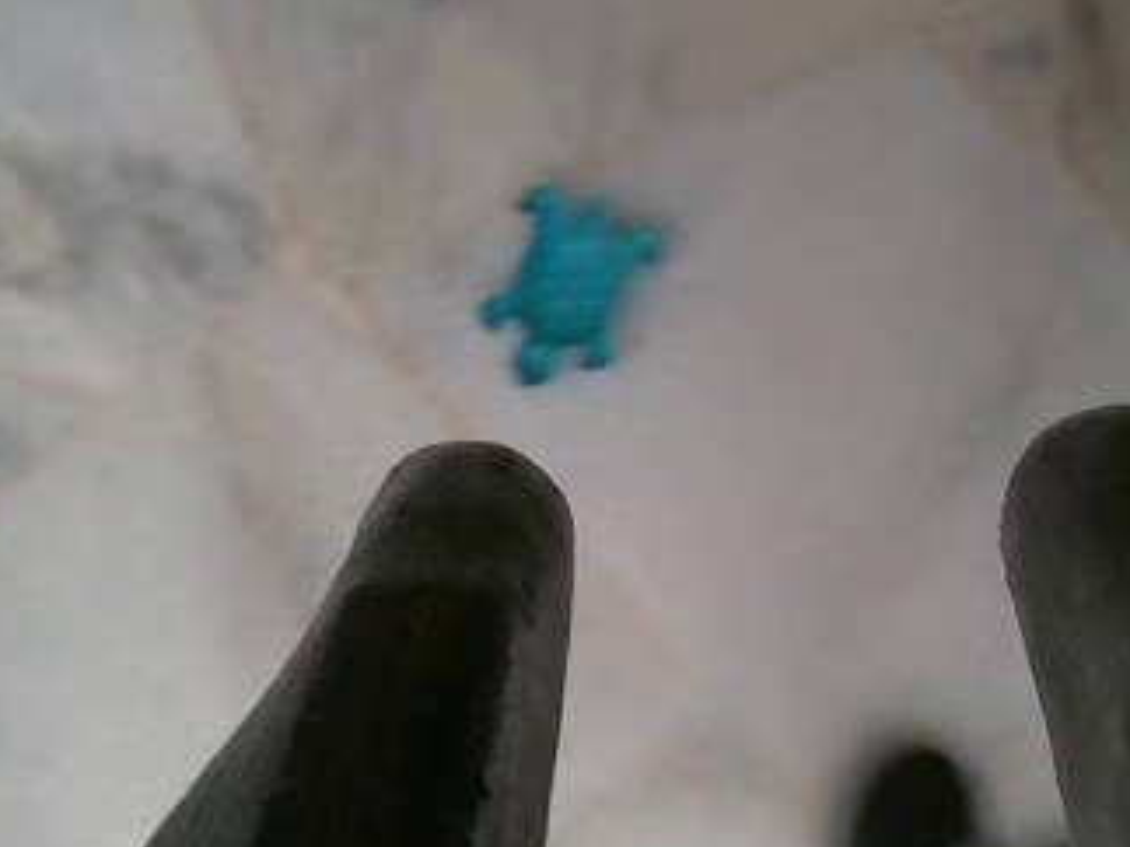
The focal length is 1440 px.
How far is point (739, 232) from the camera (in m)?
0.679
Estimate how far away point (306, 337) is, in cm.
68.0
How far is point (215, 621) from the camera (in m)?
0.672
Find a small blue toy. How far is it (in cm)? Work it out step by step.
Location: (575, 278)
Edge pixels: (518, 380), (601, 207)
Span in pixels = √((601 - 518)² + (380 - 207)²) = 192 px
Real span ≈ 9.0 cm
Depth = focal length × real span / span in pixels = 1440 × 9.0 / 192 = 67.5 cm
